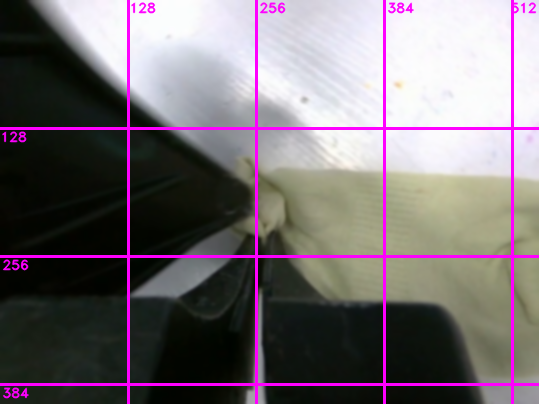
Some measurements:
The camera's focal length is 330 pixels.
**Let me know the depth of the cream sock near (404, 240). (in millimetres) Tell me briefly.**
About 139 millimetres.

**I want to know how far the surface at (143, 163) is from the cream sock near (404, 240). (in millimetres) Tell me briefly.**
Looks like 106 millimetres.

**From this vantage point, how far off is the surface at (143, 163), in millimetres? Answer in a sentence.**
Its depth is about 90 millimetres.

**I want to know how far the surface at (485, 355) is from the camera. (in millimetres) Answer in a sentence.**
It's about 128 millimetres away.

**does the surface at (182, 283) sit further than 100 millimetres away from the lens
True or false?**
true

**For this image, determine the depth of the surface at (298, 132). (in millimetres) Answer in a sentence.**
It's roughly 160 millimetres from the lens.

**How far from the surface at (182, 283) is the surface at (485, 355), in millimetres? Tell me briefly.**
Around 137 millimetres.

